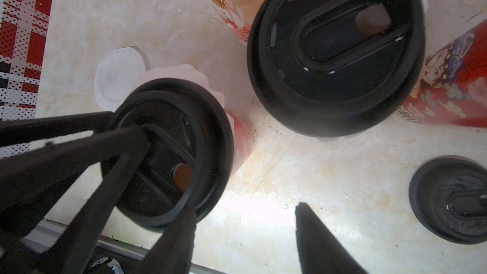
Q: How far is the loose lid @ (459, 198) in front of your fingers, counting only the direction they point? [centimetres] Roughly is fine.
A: about 8 cm
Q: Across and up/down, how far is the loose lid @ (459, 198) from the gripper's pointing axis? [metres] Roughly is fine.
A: right by 0.24 m, down by 0.08 m
